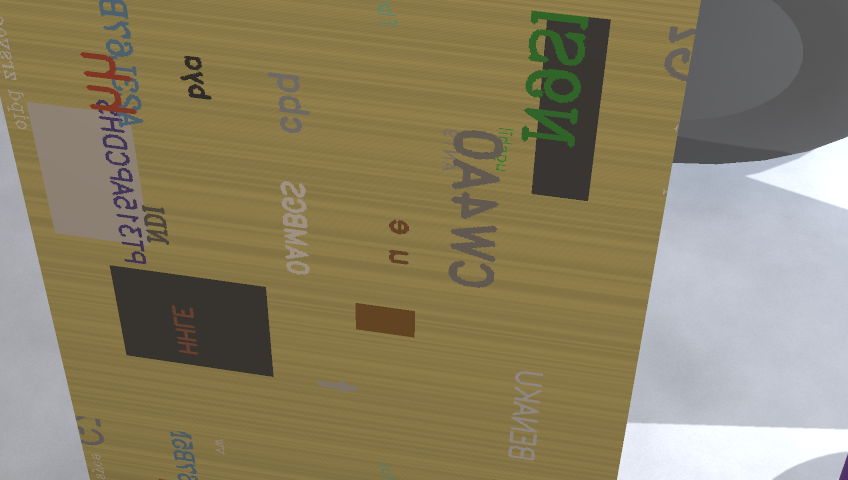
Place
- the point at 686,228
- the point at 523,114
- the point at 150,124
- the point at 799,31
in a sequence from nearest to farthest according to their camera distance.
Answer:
the point at 523,114
the point at 150,124
the point at 686,228
the point at 799,31

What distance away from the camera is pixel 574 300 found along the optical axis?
398 mm

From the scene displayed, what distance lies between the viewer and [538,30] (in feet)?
1.115

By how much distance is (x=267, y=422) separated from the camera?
18.13 inches

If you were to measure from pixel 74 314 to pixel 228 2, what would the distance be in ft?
0.453

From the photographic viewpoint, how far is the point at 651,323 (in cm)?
59.5

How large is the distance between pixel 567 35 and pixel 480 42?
2.2 cm

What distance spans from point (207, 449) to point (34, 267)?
18.0cm

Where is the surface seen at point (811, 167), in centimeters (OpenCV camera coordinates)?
(18.8, -3.5, 67.5)

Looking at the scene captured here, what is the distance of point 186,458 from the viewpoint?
48.2 cm

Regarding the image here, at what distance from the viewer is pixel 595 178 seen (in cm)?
36.7

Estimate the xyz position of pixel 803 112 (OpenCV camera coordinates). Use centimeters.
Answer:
(18.8, -6.3, 68.9)

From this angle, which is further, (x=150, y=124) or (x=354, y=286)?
(x=354, y=286)

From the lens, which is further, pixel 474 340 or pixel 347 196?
pixel 474 340

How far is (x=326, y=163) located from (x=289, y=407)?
0.106 m

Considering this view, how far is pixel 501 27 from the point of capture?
34.1 cm

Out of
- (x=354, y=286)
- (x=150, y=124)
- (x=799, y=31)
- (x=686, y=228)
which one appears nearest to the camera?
(x=150, y=124)

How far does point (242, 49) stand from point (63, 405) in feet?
0.812

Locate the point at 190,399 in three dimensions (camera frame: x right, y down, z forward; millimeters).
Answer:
(-77, 53, 460)

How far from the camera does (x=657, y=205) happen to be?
37.0cm

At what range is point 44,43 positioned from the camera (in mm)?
370

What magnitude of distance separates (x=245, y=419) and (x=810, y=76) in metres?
0.394

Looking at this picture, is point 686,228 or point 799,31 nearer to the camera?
point 686,228
